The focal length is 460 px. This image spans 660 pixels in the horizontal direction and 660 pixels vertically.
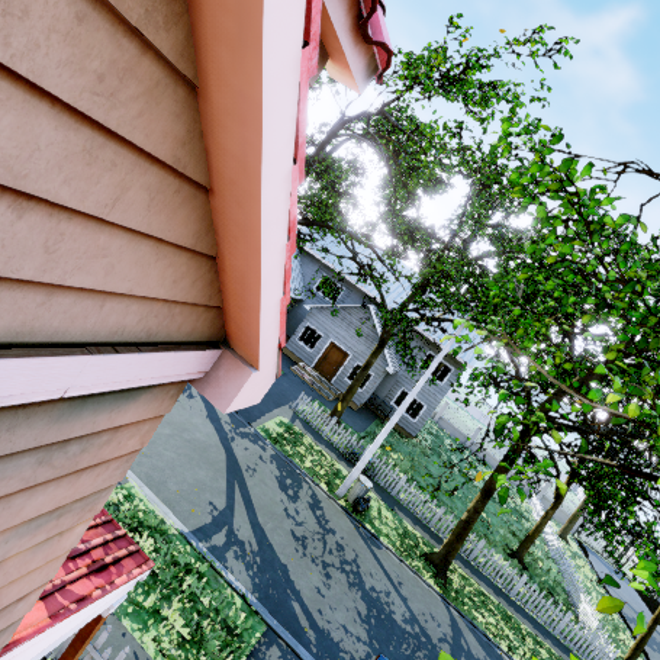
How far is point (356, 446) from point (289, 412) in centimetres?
343

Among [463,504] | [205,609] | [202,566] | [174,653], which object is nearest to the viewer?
[174,653]

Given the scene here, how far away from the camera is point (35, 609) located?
369 centimetres

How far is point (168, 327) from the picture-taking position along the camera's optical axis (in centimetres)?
217

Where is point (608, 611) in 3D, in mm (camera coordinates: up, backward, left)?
(-1291, -2282, -1296)

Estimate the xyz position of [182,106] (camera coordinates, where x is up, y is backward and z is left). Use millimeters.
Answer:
(699, -1387, 461)

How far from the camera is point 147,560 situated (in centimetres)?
514

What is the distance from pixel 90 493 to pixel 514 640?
19208 millimetres

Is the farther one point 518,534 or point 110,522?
point 518,534

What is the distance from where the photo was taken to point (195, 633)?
30.9 ft

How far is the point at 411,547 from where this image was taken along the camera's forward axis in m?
18.3

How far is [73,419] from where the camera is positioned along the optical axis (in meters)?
2.05

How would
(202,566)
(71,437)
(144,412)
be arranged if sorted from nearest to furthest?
(71,437) < (144,412) < (202,566)

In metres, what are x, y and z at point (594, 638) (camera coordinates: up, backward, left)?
(-12.91, -20.90, -11.18)

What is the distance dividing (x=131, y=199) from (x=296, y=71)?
0.66m

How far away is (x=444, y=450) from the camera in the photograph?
34.9 m

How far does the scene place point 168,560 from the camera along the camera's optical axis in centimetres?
1036

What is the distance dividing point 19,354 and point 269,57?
46.2 inches

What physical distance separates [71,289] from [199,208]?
1.77 ft

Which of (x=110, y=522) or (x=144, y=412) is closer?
(x=144, y=412)

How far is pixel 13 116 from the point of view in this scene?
3.37 feet

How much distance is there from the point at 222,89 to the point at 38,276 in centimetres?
78
